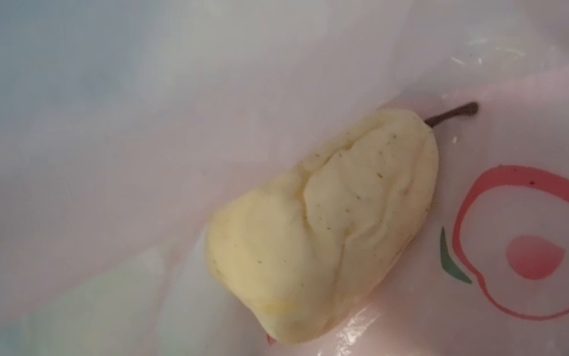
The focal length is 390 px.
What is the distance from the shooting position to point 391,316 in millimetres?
144

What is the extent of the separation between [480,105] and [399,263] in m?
0.065

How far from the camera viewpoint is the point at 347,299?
0.426ft

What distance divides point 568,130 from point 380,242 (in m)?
0.071

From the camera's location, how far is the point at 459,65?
0.485 ft

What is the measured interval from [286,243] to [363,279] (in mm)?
30

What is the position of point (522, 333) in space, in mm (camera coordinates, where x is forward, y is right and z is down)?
(110, 77, 47)

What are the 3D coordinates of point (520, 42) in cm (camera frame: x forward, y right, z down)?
(13.2, 8.7, -4.6)

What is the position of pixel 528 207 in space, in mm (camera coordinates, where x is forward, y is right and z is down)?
(118, 82, 9)

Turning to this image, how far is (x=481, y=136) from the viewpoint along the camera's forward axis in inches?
5.30

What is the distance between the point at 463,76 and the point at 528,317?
0.087m

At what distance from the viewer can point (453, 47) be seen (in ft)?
0.496

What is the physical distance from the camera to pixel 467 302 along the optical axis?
125 mm

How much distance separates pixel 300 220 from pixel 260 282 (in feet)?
0.075

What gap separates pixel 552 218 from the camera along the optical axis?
11.2cm

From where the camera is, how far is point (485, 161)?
13.2cm

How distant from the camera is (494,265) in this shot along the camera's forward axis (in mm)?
121

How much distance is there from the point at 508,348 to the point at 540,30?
0.104m
